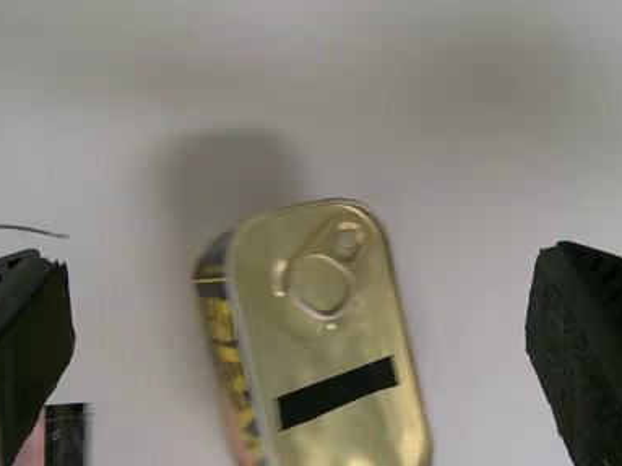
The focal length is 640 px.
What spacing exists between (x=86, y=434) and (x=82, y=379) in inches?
0.76

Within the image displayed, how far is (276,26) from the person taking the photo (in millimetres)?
264

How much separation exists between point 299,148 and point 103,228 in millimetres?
85

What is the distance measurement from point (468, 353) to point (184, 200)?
149mm

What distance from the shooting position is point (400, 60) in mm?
288

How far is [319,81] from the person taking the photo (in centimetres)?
27.1

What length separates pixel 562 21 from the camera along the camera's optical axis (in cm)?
33.4

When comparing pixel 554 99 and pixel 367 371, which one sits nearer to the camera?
pixel 367 371

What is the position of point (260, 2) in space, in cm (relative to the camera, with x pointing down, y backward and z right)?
(-9.6, -26.2, -2.1)

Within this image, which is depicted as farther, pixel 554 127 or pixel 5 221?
pixel 554 127

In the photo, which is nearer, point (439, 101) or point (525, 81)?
point (439, 101)

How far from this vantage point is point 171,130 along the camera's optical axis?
244mm

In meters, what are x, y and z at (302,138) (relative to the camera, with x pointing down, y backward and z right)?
(-0.040, -0.266, -0.003)

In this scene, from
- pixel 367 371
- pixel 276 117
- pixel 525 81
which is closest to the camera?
pixel 367 371

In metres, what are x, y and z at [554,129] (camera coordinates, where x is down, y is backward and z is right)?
(-0.055, -0.327, 0.129)

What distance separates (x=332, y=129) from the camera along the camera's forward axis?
272mm

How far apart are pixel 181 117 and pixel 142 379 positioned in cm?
9.9

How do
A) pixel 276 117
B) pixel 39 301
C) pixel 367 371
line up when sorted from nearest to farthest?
pixel 39 301 < pixel 367 371 < pixel 276 117

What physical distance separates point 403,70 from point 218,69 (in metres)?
0.088

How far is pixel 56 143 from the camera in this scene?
228 millimetres

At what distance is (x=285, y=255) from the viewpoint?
20.0 cm

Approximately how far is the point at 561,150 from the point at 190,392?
22.2 centimetres

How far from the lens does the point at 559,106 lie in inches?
12.95
